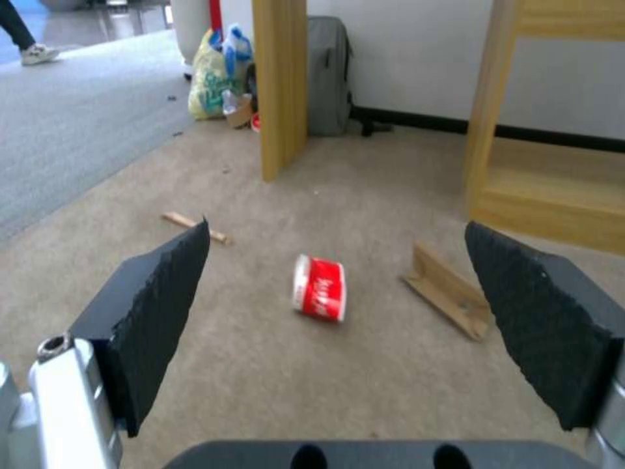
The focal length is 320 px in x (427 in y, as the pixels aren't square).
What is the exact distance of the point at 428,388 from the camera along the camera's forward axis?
0.558 meters

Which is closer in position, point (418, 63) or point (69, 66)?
point (418, 63)

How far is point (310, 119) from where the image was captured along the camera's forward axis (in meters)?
1.388

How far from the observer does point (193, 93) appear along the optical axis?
5.050ft

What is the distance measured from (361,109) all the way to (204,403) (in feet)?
4.134

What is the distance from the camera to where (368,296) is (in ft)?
2.356

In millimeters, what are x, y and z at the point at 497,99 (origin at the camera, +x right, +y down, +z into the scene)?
(456, -250, 778)

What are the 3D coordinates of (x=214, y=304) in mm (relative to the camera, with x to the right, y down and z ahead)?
(-219, 118, 700)

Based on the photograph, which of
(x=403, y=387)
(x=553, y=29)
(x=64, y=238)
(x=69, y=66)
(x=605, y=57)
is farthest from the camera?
(x=69, y=66)

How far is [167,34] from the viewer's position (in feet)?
12.231

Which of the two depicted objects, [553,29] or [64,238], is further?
[64,238]

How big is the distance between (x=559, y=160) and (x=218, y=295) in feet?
3.561

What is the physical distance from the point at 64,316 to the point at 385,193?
0.892 meters

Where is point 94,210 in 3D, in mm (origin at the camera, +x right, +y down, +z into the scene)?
(-686, -55, 980)

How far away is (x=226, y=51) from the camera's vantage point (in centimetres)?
143.9

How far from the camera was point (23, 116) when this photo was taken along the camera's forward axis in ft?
5.280

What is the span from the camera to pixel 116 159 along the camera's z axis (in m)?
1.247

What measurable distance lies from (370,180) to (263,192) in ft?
1.224

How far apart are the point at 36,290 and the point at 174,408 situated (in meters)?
0.476

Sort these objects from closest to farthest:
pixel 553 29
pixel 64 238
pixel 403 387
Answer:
pixel 403 387, pixel 553 29, pixel 64 238

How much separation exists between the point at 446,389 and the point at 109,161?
1314 millimetres

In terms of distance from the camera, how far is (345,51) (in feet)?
4.428

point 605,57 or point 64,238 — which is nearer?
point 64,238
